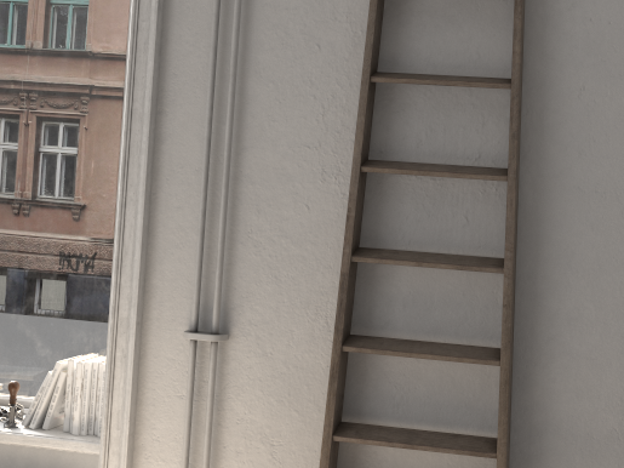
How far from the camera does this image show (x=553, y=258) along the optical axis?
118 inches

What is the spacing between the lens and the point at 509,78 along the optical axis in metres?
3.02

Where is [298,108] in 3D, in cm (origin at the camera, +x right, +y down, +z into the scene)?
(-4, -37, 320)

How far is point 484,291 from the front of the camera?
10.0 feet

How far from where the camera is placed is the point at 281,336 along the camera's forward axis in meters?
3.22

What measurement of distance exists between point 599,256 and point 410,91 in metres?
0.72

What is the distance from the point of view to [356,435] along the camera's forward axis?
3.07 meters

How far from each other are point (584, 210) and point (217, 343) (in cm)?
115

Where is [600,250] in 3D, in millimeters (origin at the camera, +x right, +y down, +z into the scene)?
(810, 47, 2963)

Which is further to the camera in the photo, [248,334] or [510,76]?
[248,334]

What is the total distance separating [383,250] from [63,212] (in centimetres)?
140

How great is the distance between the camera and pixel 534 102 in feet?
9.86

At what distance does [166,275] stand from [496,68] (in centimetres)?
117

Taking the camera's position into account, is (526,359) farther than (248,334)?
No

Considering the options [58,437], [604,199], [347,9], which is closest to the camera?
[604,199]

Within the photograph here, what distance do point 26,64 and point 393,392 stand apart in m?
1.87

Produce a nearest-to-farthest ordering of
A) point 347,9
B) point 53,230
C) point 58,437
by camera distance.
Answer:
1. point 347,9
2. point 58,437
3. point 53,230

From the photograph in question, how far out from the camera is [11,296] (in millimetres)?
4028

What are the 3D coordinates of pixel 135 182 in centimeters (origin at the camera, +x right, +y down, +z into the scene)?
(-53, -16, 333)

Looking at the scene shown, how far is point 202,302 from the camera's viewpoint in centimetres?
329

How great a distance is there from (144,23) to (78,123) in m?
0.75

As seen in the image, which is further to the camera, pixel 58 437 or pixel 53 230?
pixel 53 230

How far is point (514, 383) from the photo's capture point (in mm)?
3037
